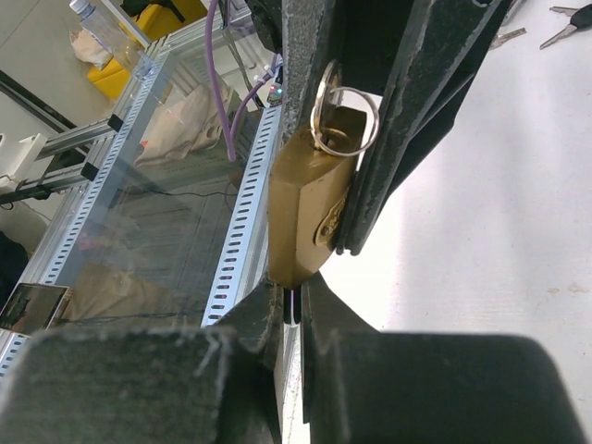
the key at (511, 36) horizontal side vs hand = right
tool tip to the padlock at (309, 179) = 0.070 m
the key at (511, 36) forward distance from tips along the tool axis = 0.311 m
